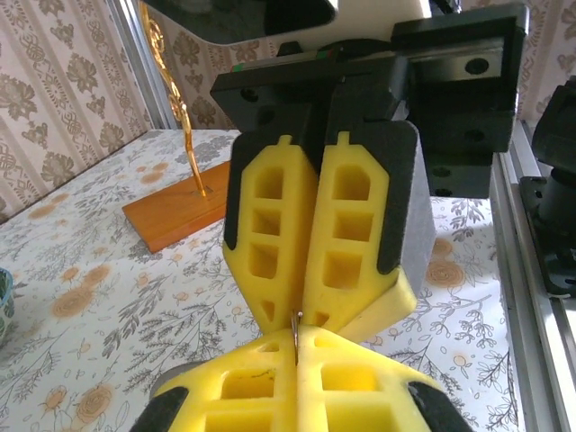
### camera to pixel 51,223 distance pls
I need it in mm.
Somewhere near 538 millimetres.

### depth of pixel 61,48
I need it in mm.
I'd say 635 millimetres.

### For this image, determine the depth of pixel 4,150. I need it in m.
That's 0.565 metres.

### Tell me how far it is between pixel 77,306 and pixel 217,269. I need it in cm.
Around 15.6 centimetres.

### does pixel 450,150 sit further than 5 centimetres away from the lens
Yes.

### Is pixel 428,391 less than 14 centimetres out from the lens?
Yes.

